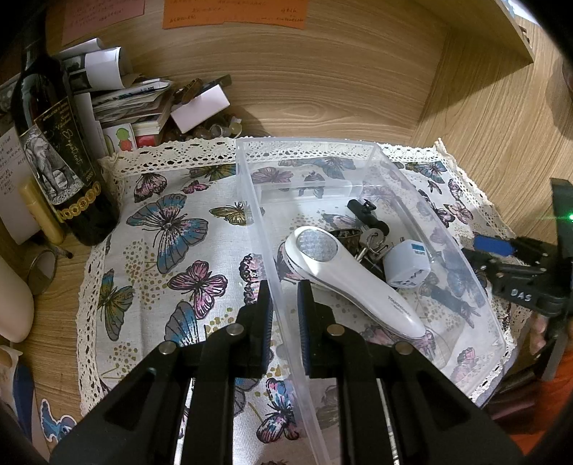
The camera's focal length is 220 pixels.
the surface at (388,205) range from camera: 0.275 meters
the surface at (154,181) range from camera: 0.228 meters
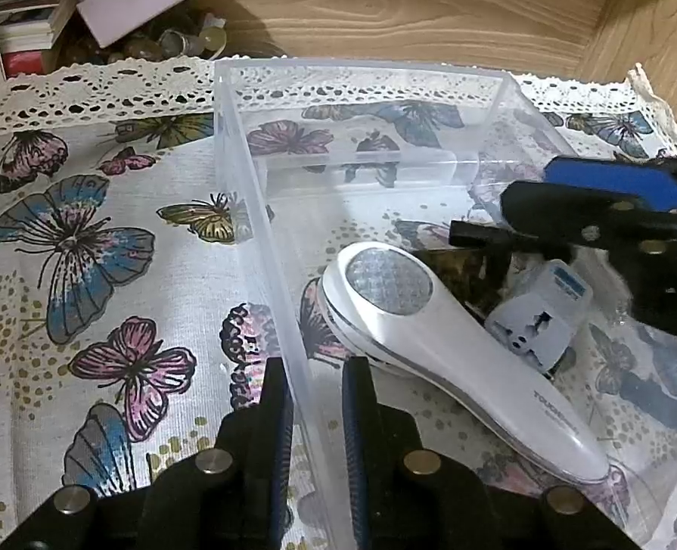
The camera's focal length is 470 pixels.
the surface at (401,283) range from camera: 0.176 meters
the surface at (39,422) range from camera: 0.148 meters
